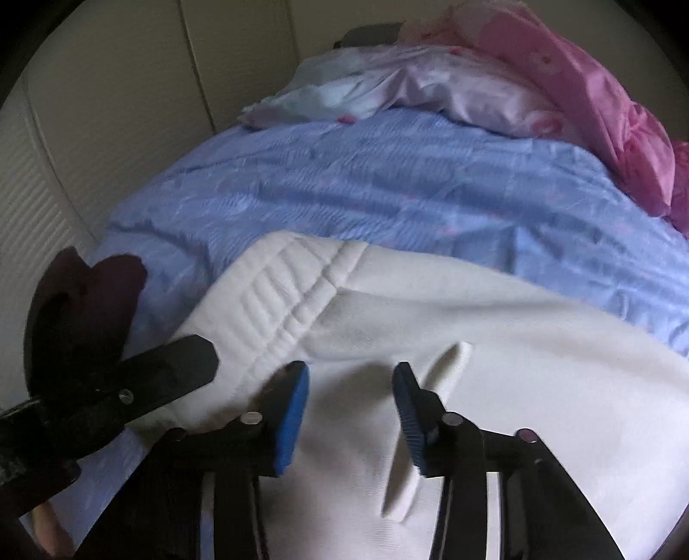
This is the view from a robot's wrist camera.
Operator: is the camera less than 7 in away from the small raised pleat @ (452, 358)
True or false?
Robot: True
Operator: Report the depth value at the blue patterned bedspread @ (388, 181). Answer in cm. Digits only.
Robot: 27.1
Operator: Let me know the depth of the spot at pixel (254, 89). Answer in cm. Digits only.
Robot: 114.1
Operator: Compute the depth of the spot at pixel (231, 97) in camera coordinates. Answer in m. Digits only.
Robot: 1.042
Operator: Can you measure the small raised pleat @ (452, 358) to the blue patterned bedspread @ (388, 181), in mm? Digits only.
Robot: 217
